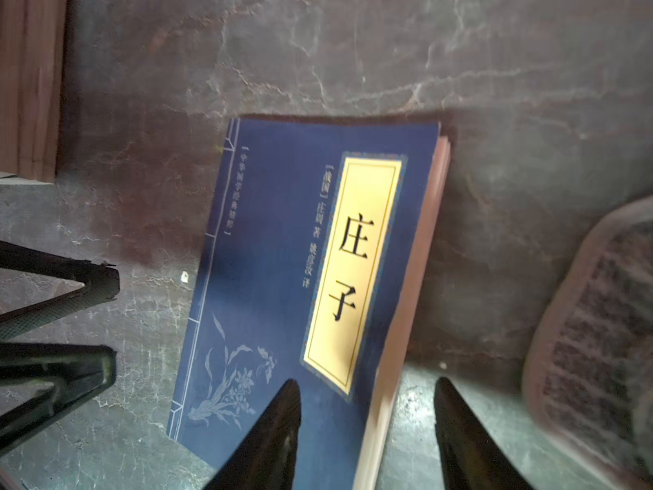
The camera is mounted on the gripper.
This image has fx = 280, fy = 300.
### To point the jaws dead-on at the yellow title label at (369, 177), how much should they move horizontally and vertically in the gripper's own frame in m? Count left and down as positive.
(0.000, -0.057)

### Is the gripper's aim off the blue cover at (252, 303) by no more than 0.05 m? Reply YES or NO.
NO

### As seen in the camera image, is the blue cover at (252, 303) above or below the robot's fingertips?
above

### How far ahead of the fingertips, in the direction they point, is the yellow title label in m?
0.059

